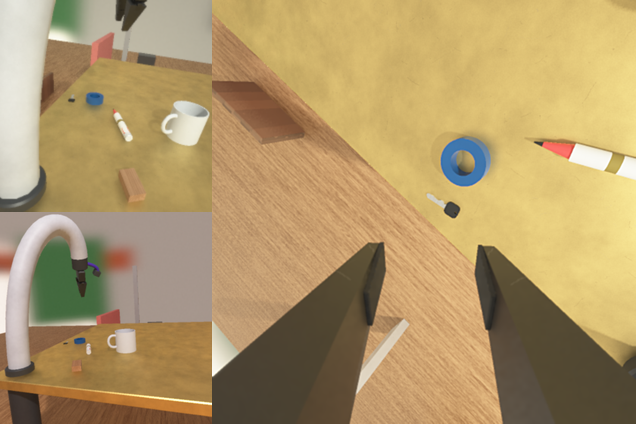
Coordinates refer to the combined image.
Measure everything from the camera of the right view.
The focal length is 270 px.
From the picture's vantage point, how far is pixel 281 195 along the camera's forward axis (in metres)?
1.737

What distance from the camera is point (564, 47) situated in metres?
0.256

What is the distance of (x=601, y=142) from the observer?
0.268m

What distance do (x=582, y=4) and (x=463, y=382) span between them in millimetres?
1738

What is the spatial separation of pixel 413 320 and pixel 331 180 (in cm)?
91.8

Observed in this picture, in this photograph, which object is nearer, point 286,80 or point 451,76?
point 451,76

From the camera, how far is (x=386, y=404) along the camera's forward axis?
2084mm

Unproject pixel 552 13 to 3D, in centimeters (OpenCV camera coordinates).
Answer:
(12.0, -18.5, 25.1)

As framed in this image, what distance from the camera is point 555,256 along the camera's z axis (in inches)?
13.12

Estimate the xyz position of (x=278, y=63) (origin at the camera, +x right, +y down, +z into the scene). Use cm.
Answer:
(-23.9, -24.5, 44.2)

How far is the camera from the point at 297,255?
191.7 cm

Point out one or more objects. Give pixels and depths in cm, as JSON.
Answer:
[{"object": "marker", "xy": [594, 158], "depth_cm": 26.1}, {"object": "key", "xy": [447, 207], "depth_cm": 38.1}]

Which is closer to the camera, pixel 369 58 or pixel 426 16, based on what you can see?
pixel 426 16

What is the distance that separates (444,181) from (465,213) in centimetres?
5.4

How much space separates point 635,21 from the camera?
0.743ft

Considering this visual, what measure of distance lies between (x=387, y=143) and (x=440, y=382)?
5.556 feet

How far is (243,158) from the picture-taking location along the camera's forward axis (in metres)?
1.800

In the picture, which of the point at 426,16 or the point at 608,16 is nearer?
the point at 608,16
